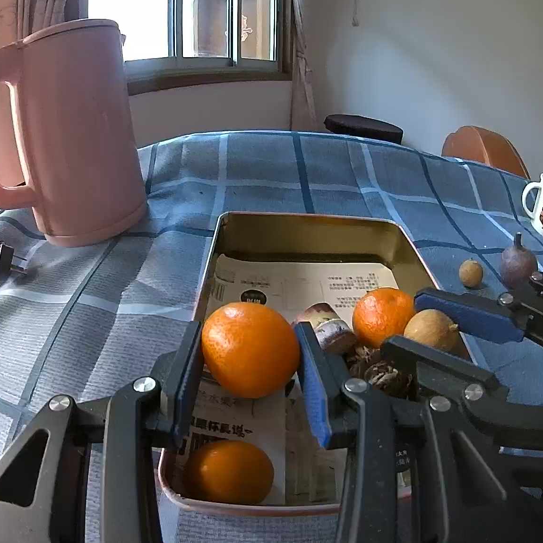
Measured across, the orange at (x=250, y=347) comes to 3.3 cm.
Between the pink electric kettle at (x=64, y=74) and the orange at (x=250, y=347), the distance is 26.5 cm.
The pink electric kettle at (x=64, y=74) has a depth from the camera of 18.2 cm.
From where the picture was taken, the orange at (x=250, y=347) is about 9.4 cm away.
